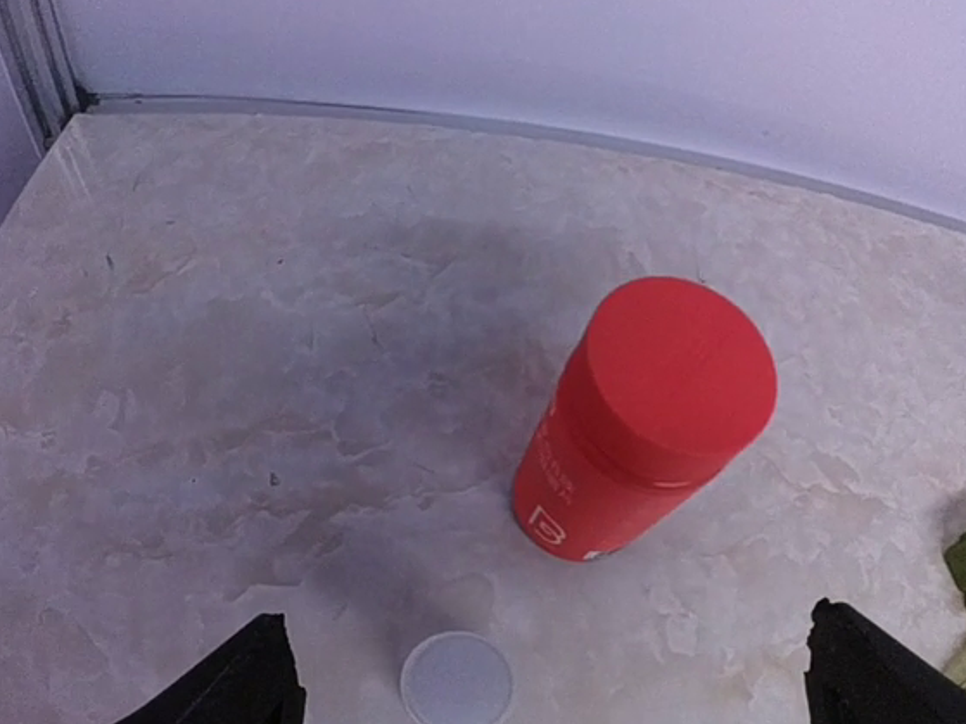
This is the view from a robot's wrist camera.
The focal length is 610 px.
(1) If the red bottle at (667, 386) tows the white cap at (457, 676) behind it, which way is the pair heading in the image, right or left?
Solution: Right
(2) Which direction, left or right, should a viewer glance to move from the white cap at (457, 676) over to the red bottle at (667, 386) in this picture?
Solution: Right
